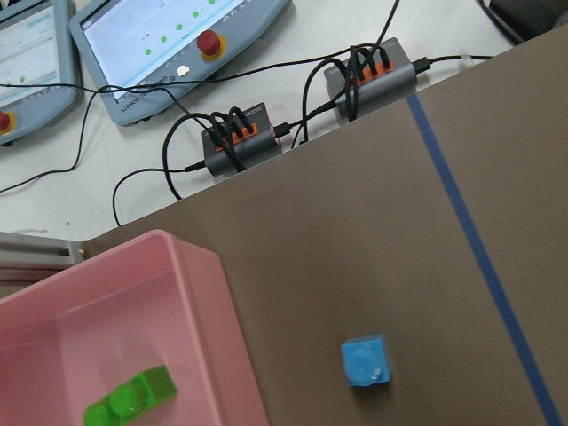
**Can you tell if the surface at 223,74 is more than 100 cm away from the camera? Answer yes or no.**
No.

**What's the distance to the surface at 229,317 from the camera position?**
36.5 cm.

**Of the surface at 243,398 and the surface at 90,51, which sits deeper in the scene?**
The surface at 90,51.

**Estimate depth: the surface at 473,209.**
34.6 cm.

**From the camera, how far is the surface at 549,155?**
33.6 cm.

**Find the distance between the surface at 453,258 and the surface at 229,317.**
19.9 cm.

